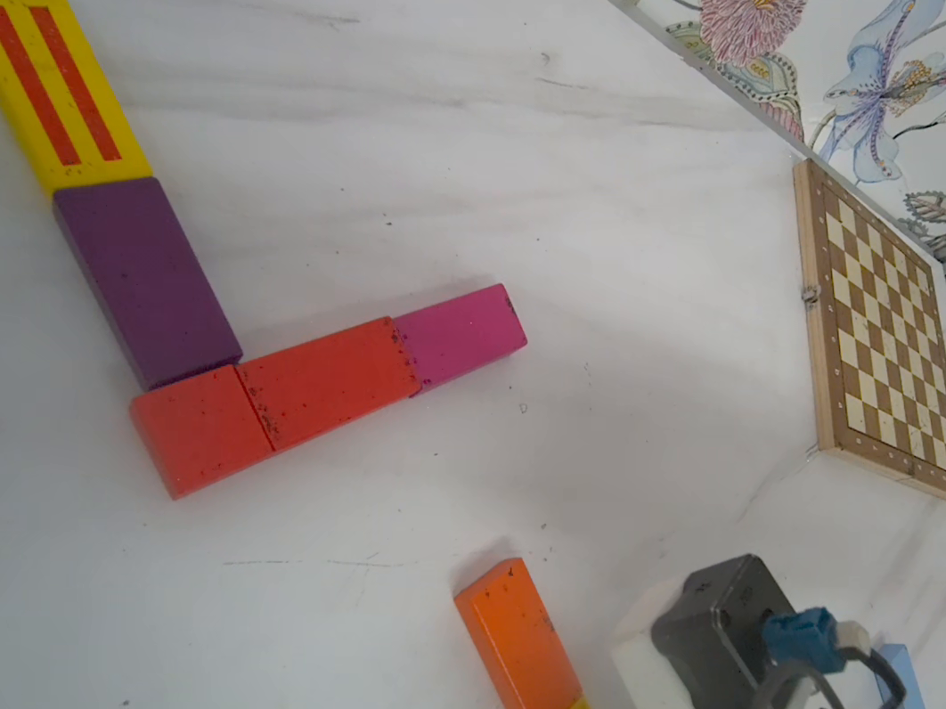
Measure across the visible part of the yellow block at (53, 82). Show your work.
Physical span ≈ 2.9 cm
Endpoints: (4, 108), (96, 61)
Span in the image = √((96 − 4)² + (108 − 61)²) = 103 px
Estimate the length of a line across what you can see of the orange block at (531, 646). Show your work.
Physical span ≈ 3.0 cm
Endpoints: (486, 667), (556, 635)
Span in the image = √((556 − 486)² + (667 − 635)²) = 77 px
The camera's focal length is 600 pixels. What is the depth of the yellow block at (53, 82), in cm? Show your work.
Depth = focal length × physical span / span in the image = 600 × 2.9 / 103 = 16.9 cm
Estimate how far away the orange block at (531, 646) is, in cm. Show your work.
Depth = focal length × physical span / span in the image = 600 × 3.0 / 77 = 23.4 cm
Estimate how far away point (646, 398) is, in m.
0.34
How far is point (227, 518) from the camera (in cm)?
19.6
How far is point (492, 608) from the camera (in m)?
0.23
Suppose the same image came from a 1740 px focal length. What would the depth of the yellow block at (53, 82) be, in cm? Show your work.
Depth = focal length × physical span / span in the image = 1740 × 2.9 / 103 = 49.0 cm
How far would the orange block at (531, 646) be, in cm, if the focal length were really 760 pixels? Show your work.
Depth = focal length × physical span / span in the image = 760 × 3.0 / 77 = 29.6 cm
